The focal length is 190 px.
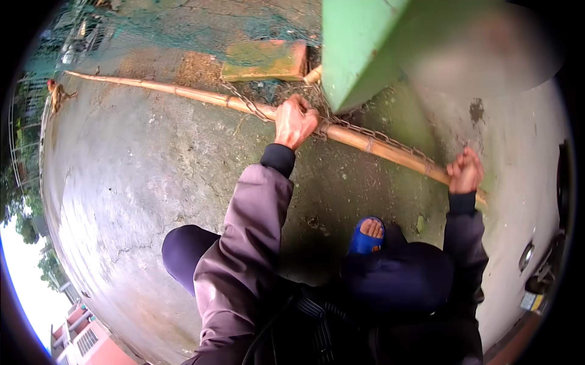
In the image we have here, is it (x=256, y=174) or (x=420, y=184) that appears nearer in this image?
(x=256, y=174)

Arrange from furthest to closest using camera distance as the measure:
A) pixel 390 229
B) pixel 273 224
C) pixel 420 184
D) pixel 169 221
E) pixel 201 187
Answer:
pixel 169 221 → pixel 201 187 → pixel 390 229 → pixel 420 184 → pixel 273 224

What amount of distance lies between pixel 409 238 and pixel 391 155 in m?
0.325

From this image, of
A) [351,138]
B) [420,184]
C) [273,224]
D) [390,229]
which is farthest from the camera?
[390,229]

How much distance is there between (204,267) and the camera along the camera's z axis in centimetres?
23.4

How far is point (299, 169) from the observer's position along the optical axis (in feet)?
1.700

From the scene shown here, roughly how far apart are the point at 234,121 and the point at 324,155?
28.1cm

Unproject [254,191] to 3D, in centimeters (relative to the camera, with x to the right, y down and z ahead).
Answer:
(-5.0, 0.5, 29.0)

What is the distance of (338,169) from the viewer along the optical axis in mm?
499

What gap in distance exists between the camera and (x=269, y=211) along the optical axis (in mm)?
288

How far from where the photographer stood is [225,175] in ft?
1.844

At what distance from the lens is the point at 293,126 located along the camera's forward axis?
0.325 metres

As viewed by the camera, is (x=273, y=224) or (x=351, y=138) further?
(x=351, y=138)

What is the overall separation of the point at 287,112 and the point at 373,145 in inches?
7.60

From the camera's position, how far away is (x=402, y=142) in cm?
42.4

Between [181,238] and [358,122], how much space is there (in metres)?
0.490

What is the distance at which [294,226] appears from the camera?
1.840ft

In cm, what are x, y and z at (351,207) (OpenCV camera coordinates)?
(18.9, 5.8, 52.2)

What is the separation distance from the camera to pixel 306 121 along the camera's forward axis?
325mm

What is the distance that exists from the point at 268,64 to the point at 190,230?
0.424 meters

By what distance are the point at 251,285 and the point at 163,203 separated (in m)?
0.617

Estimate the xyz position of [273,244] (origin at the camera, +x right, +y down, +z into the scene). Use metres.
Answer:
(-0.021, 0.089, 0.287)

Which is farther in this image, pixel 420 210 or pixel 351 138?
pixel 420 210
